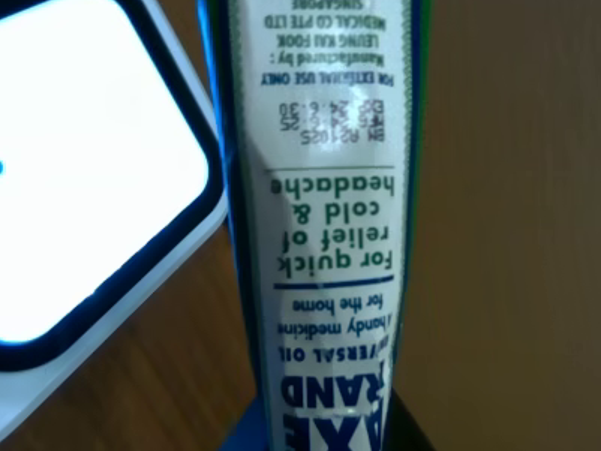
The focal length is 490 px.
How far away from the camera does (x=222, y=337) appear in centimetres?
28.6

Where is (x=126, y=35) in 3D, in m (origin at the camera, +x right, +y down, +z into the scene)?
(-0.045, -0.050, 0.130)

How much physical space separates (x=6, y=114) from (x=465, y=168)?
0.641 feet

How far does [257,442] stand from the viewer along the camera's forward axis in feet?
0.221

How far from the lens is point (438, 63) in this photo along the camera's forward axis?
0.709 ft

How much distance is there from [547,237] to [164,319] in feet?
0.654

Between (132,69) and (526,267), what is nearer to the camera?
(132,69)

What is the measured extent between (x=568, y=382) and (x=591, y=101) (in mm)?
178

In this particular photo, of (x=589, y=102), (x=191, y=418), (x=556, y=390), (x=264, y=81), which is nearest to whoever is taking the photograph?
(x=264, y=81)

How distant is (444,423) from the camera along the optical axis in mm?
345

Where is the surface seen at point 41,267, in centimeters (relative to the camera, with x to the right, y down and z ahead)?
(-5.9, 1.0, 11.4)

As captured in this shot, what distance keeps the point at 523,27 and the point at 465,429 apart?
0.895ft

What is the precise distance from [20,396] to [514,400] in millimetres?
295

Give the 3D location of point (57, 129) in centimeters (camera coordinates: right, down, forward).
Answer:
(-5.6, -2.2, 11.6)

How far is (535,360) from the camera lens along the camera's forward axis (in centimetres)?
28.7

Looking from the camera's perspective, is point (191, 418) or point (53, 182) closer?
point (53, 182)

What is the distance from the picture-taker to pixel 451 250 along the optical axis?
26.6cm

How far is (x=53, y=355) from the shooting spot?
0.116 metres

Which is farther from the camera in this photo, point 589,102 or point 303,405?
point 589,102

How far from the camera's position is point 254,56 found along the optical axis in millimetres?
56

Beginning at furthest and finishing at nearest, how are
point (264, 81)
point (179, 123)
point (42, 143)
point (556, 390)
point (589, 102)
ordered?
point (556, 390) > point (589, 102) > point (179, 123) > point (42, 143) > point (264, 81)

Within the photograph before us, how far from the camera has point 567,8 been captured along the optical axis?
0.187 m
